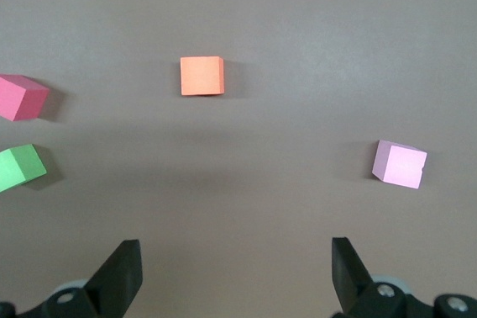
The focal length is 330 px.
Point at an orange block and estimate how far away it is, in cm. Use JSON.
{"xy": [201, 72], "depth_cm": 51.5}
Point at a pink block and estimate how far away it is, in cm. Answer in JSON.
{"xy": [17, 98], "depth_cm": 52.7}
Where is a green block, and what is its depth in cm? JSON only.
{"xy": [13, 166], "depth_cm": 53.8}
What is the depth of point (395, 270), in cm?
60.2
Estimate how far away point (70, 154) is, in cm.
59.6
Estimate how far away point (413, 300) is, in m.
0.106
